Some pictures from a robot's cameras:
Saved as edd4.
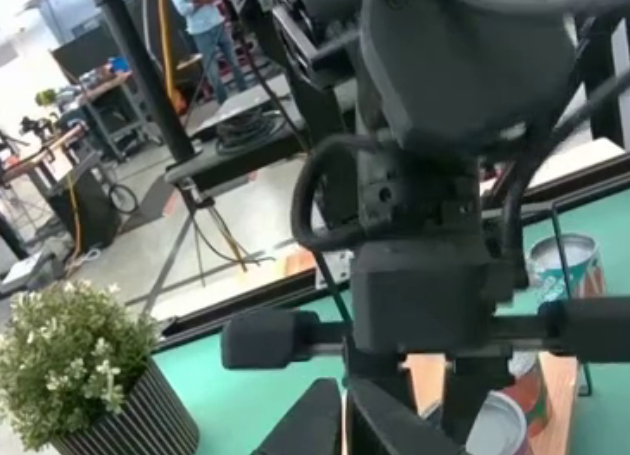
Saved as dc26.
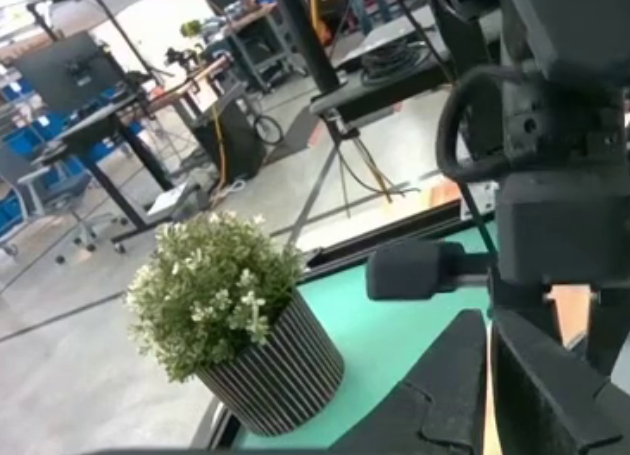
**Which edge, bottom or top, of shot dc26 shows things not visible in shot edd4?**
Bottom

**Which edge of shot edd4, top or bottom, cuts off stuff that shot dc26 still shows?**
Bottom

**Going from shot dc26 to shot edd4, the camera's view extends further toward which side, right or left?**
Right

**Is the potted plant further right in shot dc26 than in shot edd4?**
Yes

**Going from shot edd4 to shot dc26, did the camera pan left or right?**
Left

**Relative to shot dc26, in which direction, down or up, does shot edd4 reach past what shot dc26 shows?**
Up

